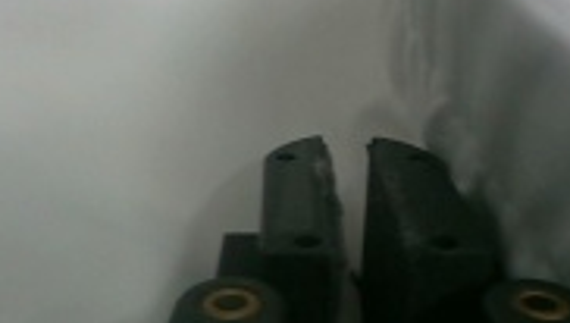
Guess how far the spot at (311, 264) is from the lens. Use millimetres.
80 millimetres

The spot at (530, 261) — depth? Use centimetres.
11.2 centimetres

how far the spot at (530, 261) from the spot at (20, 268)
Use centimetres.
8.5 centimetres

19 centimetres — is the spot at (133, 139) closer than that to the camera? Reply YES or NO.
YES

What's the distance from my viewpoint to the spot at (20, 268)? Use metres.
0.113 metres

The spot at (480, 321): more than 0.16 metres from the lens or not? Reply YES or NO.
NO

